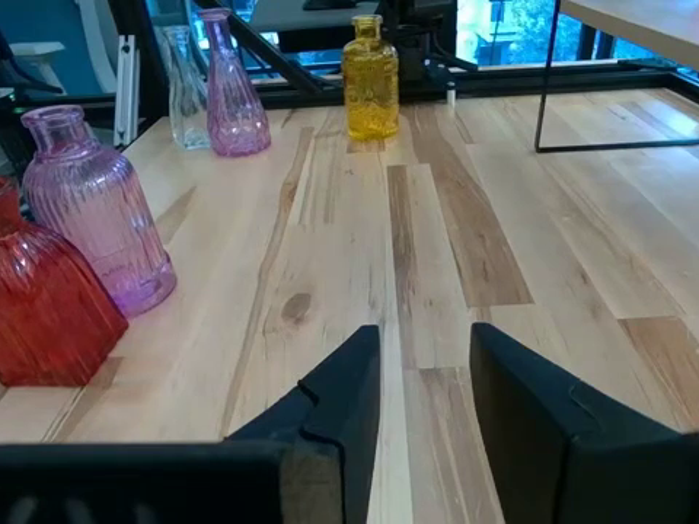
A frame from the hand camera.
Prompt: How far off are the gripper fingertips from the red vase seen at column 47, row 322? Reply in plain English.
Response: Distance is 23.3 centimetres.

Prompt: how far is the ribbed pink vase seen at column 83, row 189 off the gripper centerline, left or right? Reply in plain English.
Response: Looks like 18.1 centimetres to the left.

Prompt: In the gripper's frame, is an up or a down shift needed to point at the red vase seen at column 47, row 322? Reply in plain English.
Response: The gripper should go down.

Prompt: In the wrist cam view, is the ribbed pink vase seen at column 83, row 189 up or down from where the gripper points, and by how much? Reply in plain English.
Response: Nudge it 0.1 centimetres up.

